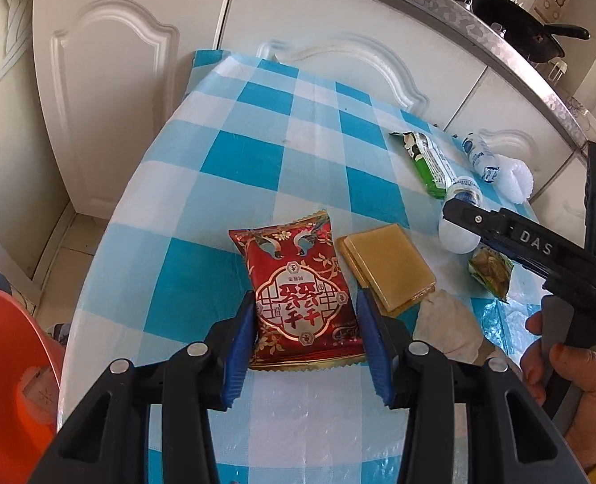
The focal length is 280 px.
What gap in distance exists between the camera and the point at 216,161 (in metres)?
0.185

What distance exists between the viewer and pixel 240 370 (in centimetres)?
8.7

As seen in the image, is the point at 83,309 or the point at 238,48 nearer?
the point at 83,309

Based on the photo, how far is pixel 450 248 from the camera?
206mm

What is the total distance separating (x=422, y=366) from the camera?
68 mm

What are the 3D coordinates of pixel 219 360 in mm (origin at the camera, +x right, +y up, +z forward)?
(-24, -37, 76)

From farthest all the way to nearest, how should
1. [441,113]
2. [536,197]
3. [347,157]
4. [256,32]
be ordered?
[536,197], [441,113], [256,32], [347,157]

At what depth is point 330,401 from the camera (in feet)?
0.396

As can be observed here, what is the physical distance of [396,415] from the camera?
4.88 inches

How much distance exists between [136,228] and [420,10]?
409 millimetres

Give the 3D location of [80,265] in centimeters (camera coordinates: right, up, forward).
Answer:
(-65.0, -8.1, 62.0)

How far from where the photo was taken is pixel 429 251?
0.208 meters

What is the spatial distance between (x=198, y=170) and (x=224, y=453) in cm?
16.9

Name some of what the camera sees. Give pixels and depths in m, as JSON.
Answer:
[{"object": "red snack packet", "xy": [302, 289], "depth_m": 0.115}, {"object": "checked table", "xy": [241, 160], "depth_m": 0.194}]

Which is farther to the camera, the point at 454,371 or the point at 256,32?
the point at 256,32

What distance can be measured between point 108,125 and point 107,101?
0.178ft

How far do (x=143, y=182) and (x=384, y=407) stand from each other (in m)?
0.199

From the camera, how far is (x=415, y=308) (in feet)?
0.553
